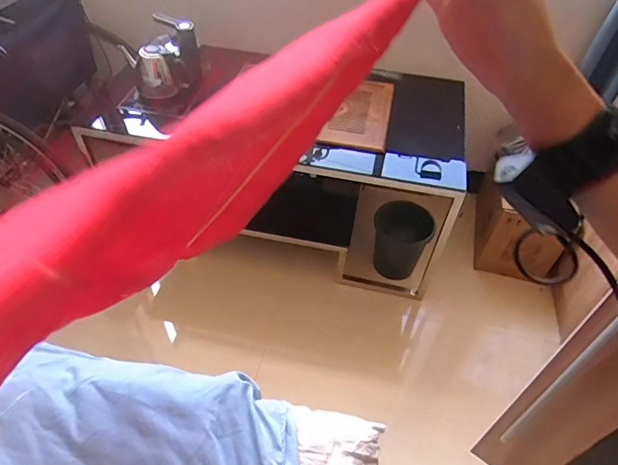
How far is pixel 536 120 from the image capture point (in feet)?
1.116

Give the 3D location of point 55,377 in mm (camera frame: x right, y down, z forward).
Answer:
(-489, 279, 904)

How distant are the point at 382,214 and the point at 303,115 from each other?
1377 millimetres

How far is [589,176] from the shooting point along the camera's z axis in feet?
1.111

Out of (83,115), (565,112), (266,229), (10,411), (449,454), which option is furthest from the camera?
(83,115)

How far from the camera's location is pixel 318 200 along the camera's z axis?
175.3 cm

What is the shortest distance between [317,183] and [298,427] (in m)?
1.033

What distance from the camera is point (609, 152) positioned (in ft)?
1.055

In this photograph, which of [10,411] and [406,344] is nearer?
[10,411]

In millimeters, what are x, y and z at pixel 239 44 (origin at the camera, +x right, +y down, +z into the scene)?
(-285, -772, 1930)

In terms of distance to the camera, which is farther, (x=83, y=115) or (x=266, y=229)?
(x=83, y=115)

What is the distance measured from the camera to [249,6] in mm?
1735

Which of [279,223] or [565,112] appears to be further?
[279,223]

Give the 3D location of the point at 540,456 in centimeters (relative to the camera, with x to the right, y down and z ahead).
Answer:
(53.2, 51.5, 108.1)

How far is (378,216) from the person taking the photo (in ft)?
5.755

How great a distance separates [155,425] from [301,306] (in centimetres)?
106.7

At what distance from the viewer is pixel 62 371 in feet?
3.036

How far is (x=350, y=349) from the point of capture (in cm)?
190.0

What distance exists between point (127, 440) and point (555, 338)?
1.439 metres

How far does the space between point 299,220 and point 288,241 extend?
10.3 cm

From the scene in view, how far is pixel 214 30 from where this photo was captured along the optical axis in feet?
6.117

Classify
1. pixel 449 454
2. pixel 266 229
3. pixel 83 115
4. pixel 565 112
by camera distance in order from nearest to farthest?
pixel 565 112, pixel 449 454, pixel 266 229, pixel 83 115

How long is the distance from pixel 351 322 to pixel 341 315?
0.166 ft
